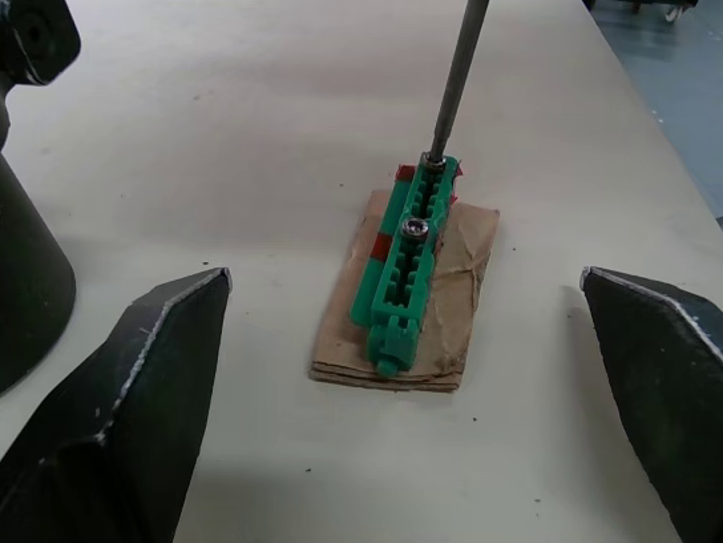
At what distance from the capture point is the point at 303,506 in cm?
8.2

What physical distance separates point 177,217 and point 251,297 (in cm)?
3.1

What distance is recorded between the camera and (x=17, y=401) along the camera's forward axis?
3.67 inches

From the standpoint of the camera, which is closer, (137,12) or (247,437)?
(247,437)

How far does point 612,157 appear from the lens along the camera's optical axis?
0.138 metres

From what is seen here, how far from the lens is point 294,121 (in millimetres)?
149

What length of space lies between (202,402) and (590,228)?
0.092m

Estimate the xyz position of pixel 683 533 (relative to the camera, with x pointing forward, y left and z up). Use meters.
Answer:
(0.070, -0.043, -0.035)

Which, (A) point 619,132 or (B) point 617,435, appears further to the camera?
(A) point 619,132

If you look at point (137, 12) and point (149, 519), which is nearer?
point (149, 519)

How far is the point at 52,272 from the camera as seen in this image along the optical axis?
0.100 metres

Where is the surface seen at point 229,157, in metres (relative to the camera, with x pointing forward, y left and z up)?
(0.138, 0.035, 0.030)

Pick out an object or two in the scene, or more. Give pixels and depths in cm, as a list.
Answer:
- screw [433, 164]: 10.9 cm

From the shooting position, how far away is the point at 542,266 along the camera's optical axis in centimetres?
11.3

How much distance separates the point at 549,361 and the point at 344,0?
0.168 meters

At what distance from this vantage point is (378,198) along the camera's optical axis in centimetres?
12.4

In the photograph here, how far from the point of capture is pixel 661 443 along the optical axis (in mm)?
76

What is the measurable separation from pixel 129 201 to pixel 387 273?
0.072 metres
